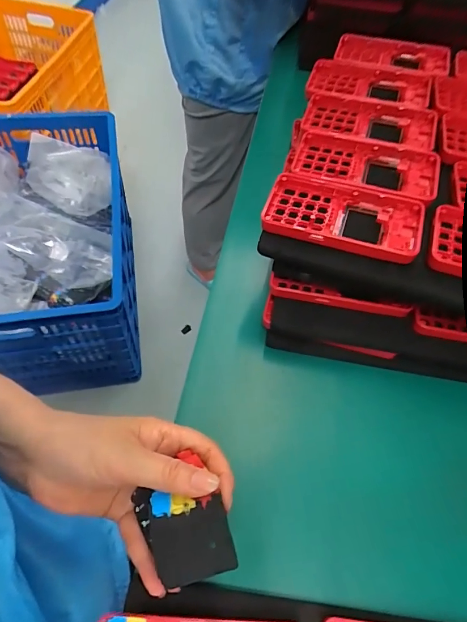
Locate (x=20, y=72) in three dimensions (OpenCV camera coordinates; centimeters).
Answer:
(-78.0, -87.5, 142.1)

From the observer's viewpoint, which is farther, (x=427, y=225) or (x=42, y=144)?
(x=42, y=144)

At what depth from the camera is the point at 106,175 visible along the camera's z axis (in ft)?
4.104

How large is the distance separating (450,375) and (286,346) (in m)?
0.150

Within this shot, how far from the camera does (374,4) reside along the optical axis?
24.98 inches

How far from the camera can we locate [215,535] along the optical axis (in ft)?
0.748

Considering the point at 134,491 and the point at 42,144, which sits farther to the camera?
the point at 42,144

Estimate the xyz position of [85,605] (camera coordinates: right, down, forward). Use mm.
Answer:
(-114, 227, 299)

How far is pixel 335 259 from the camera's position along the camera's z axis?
306 mm

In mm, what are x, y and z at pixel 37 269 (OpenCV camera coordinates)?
(-482, -101, 954)

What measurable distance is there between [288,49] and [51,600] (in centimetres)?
85.2

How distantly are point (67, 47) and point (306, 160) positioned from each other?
5.509 ft

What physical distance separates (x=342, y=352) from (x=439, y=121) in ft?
0.829

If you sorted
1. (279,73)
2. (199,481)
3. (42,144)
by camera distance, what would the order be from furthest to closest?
(42,144) > (279,73) > (199,481)

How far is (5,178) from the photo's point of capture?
1140 mm

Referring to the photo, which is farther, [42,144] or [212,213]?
[42,144]

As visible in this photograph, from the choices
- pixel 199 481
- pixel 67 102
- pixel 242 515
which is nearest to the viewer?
pixel 199 481

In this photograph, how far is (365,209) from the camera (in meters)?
0.336

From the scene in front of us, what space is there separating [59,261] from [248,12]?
0.669 metres

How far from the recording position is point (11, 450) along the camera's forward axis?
25.5 centimetres

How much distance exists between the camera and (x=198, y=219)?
1124mm

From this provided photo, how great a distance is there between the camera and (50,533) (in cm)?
31.4

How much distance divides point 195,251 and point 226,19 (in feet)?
2.157
